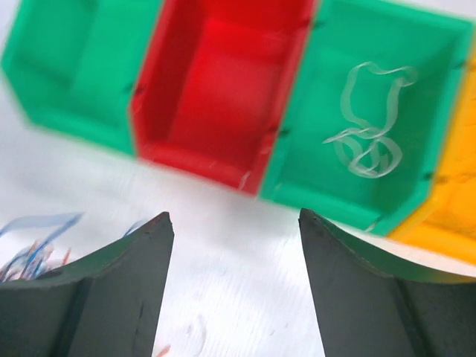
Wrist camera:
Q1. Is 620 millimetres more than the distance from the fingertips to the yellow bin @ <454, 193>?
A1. yes

